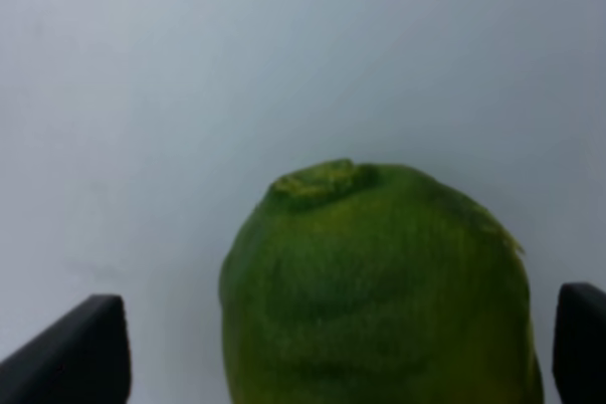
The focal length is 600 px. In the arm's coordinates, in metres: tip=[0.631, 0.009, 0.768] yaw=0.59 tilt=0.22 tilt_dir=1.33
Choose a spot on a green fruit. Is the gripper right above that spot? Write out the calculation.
Green fruit: pixel (374, 287)
Spot straight below the gripper: (343, 323)
Gap right in the image ≈ 0.005 m
Gap up in the image ≈ 0.009 m
Image right, in the arm's axes = (cos(yaw), sin(yaw)) = (cos(0.59), sin(0.59)) = (0.831, 0.556)
Image up, in the arm's axes = (-sin(yaw), cos(yaw)) = (-0.556, 0.831)
Move = gap right × image right + gap up × image up = 0.005 × (0.831, 0.556) + 0.009 × (-0.556, 0.831) = (-0.001, 0.010) m
Goal = tip + move = (0.631, 0.009) + (-0.001, 0.010) = (0.630, 0.019) m
Length of the move = √((-0.001)² + 0.010²) = 0.010 m
Lined up (within 0.02 m)? 0.010 < 0.02, so yes
